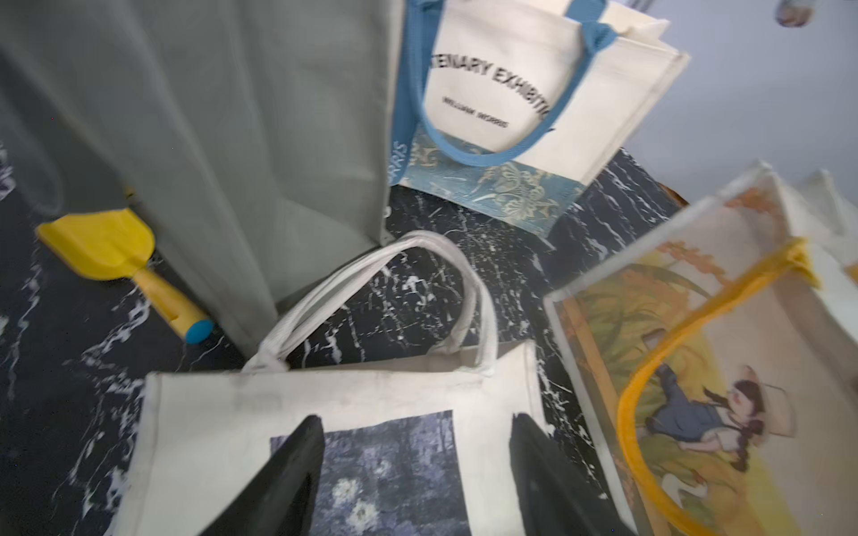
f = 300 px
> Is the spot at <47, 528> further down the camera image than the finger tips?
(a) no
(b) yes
(b)
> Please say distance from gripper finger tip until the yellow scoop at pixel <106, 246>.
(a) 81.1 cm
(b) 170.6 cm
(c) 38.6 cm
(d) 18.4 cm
(c)
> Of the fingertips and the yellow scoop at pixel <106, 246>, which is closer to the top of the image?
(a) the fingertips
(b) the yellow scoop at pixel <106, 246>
(b)
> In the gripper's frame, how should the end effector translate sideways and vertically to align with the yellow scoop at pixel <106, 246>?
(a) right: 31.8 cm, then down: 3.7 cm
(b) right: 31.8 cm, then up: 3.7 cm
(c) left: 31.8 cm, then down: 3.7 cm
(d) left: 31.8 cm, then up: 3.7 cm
(c)
